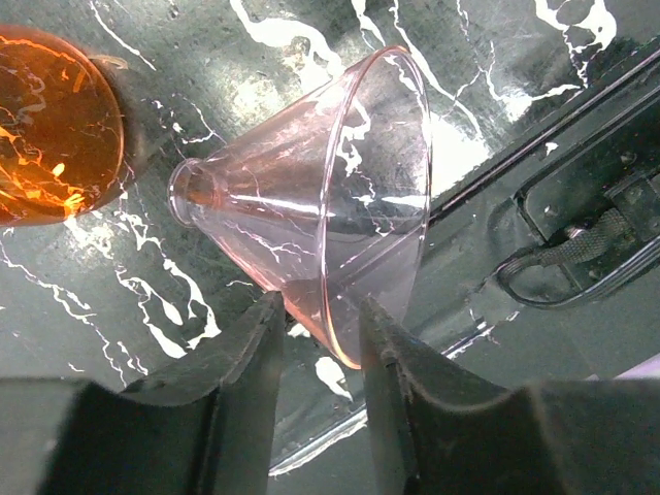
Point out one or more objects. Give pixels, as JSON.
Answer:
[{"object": "clear plastic dripper", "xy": [351, 196]}]

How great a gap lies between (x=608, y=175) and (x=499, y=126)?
0.057 meters

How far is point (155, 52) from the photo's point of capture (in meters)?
0.205

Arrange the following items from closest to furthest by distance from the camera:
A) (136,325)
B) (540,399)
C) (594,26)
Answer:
(540,399), (594,26), (136,325)

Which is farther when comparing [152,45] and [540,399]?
[152,45]

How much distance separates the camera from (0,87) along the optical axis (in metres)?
0.138

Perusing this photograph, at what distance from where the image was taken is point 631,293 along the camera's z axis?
0.224 m

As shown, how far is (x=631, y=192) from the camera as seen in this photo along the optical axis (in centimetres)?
19.7

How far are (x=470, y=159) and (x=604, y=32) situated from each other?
7.7 centimetres

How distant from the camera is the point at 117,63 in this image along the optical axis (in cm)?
20.6

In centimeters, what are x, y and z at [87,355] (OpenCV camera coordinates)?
(-13.6, 6.1, 24.7)

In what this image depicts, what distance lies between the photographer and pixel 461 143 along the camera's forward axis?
21.0 cm

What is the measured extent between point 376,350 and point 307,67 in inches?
5.93

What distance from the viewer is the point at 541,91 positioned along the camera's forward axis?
0.202m

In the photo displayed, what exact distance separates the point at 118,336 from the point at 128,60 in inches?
5.63

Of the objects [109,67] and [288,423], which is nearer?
[109,67]

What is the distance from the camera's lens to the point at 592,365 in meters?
0.235

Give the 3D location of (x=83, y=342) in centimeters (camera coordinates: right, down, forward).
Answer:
(-13.8, 5.3, 24.5)
